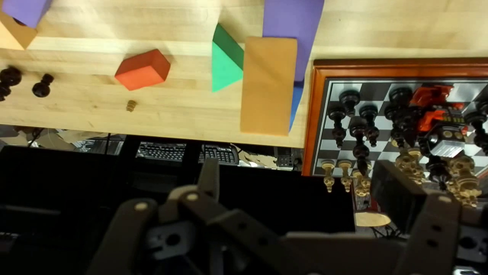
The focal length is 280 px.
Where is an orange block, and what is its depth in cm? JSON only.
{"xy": [268, 85], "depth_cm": 20.7}
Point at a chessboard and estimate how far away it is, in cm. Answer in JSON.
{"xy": [400, 64], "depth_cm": 37.6}
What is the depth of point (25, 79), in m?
0.53
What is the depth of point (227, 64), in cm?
37.9
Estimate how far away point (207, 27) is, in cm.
37.7
